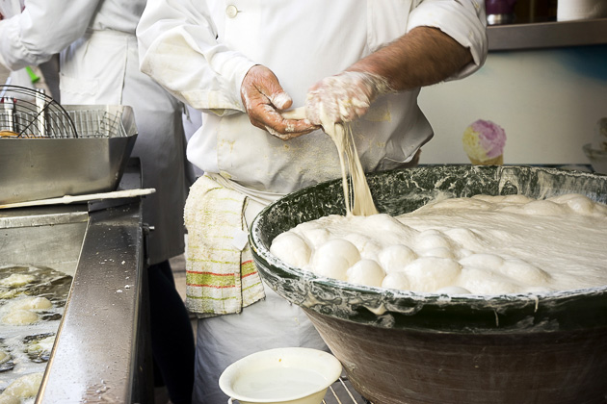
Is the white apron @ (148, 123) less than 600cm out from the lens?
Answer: yes
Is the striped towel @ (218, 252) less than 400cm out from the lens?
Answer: yes
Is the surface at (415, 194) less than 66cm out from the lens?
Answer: no
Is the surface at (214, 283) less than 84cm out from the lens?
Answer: no
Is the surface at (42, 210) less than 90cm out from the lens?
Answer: no
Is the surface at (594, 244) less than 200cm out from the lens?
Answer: yes
